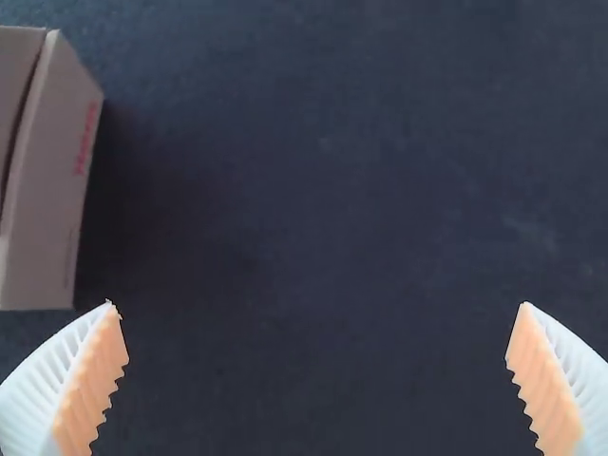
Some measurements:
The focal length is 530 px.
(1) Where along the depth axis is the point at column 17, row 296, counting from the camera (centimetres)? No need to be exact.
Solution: 19 cm.
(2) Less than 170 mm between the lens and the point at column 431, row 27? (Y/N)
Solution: N.
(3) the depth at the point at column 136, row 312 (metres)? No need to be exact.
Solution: 0.27 m.
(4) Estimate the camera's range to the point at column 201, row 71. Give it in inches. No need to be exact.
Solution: 11 in.
